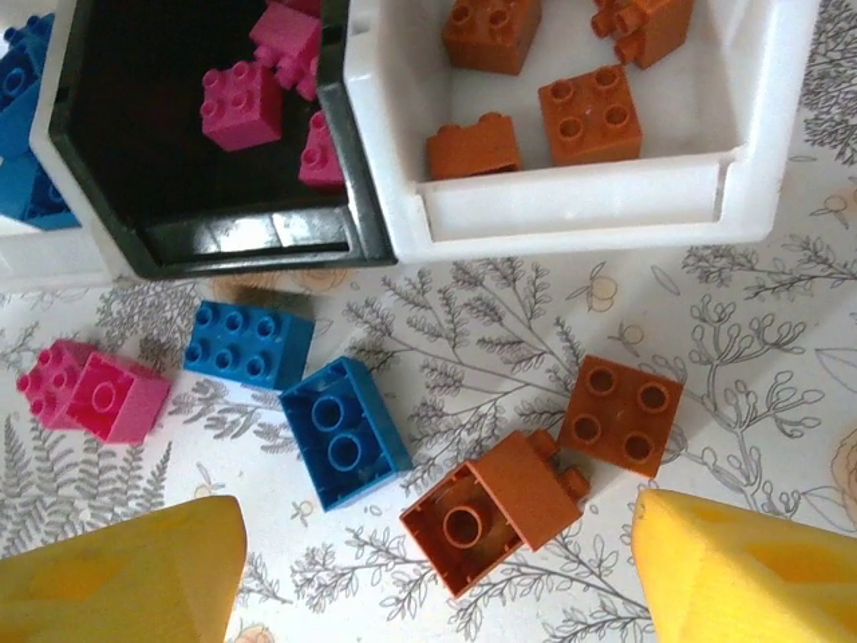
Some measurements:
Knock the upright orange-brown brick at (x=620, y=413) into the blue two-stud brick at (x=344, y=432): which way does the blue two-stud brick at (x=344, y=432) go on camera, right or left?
left
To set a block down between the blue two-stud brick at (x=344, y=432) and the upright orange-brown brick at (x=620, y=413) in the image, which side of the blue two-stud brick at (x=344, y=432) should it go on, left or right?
right
